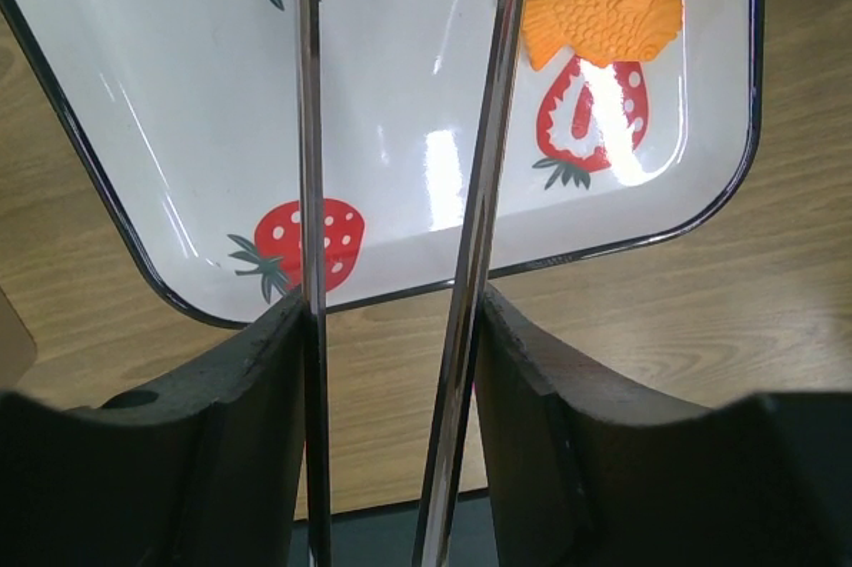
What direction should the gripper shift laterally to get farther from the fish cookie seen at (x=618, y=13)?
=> left
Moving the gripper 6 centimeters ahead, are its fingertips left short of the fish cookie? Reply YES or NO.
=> YES
